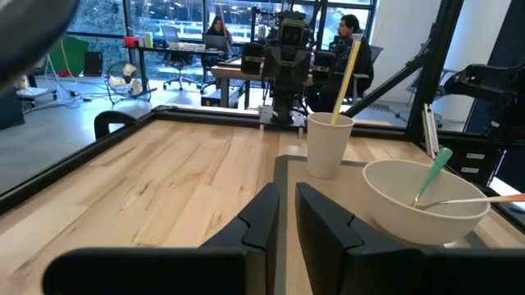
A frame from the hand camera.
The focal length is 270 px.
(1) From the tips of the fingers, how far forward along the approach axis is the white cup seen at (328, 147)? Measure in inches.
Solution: about 14.3in
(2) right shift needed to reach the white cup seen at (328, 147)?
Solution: yes
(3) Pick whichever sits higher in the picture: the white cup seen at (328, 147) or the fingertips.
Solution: the white cup seen at (328, 147)
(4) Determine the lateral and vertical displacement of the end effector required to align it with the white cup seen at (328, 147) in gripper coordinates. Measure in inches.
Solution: right by 4.2in; down by 4.2in
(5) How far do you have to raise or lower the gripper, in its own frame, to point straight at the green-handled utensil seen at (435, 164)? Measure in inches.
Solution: down by 4.1in
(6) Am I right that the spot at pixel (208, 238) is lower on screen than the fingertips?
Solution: yes
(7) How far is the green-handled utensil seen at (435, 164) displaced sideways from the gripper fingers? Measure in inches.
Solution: right by 9.9in
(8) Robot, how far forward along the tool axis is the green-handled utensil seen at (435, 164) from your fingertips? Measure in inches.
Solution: about 11.0in
